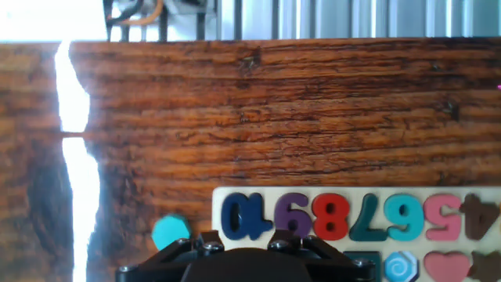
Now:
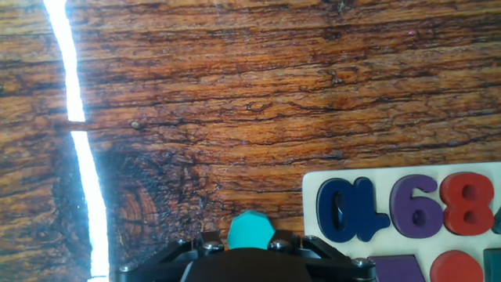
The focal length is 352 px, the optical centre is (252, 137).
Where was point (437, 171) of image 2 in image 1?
[309, 191]
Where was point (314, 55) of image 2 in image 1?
[229, 99]
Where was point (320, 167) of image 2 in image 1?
[228, 183]
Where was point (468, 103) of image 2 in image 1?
[340, 142]
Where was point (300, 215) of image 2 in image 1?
[210, 218]
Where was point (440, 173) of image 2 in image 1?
[312, 193]
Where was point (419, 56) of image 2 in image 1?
[306, 104]
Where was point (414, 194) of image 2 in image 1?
[292, 207]
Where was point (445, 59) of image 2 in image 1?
[325, 108]
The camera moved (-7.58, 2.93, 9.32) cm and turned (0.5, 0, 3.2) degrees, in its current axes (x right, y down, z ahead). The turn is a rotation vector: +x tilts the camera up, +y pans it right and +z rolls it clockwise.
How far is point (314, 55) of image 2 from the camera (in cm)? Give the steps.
In image 1: (229, 99)
Lens distortion: small
With the camera's turn undone = (229, 99) rotated by (-0.5, 0, -3.2) degrees = (227, 103)
Parallax in x = 227 − 314 = -87 px
Pixels from centre = 227 − 252 = -25 px
Depth = (focal length × move right − pixels from centre × move ahead) ÷ parallax = (352 × (-7.58) − (-25) × 9.32) ÷ (-87) = (-2668.16 − (-233)) ÷ (-87) = -2435.16 ÷ (-87) = 28.0 cm
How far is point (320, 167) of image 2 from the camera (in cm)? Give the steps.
In image 1: (228, 183)
Lens distortion: small
With the camera's turn undone = (228, 183) rotated by (-0.5, 0, -3.2) degrees = (231, 187)
Parallax in x = 231 − 320 = -89 px
Pixels from centre = 231 − 252 = -21 px
Depth = (focal length × move right − pixels from centre × move ahead) ÷ parallax = (352 × (-7.58) − (-21) × 9.32) ÷ (-89) = (-2668.16 − (-195.72)) ÷ (-89) = -2472.44 ÷ (-89) = 27.8 cm
